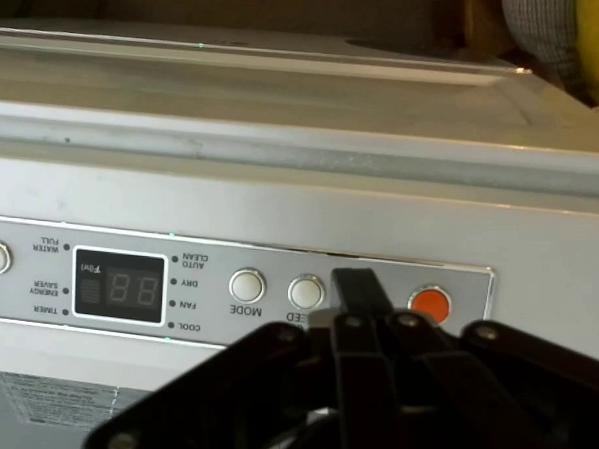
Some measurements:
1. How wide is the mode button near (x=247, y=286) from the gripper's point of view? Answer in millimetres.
16
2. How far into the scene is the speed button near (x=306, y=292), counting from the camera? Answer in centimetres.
20.6
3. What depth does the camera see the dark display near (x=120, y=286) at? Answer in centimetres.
21.4
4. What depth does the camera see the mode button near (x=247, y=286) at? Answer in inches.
8.2
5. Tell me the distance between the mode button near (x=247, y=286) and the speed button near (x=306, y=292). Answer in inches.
1.0
